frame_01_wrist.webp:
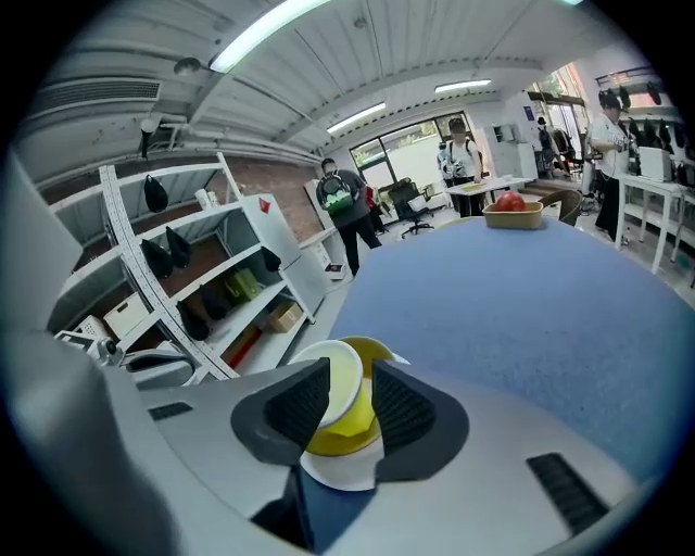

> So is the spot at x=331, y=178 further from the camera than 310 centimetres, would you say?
No.
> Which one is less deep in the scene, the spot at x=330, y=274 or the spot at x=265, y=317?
spot at x=265, y=317
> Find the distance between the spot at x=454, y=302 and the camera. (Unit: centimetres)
23
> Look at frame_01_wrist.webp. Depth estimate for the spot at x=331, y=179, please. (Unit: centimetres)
162
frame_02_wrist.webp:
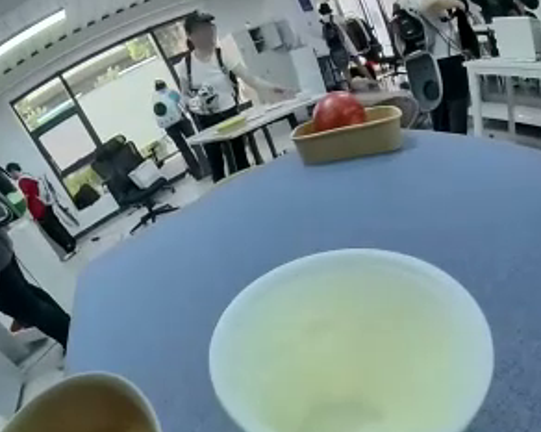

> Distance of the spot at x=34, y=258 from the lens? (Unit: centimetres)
235
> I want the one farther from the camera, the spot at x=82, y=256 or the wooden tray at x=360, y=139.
spot at x=82, y=256
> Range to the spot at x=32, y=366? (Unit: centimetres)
127
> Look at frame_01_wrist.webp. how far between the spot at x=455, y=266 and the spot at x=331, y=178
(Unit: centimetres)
176
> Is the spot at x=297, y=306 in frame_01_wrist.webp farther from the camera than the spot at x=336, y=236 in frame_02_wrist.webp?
Yes.
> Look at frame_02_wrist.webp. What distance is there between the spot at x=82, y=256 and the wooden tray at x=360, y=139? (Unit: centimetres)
354
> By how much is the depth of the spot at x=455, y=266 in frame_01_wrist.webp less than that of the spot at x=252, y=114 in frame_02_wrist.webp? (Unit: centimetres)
159
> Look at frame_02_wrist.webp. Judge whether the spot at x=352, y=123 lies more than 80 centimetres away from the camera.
No.
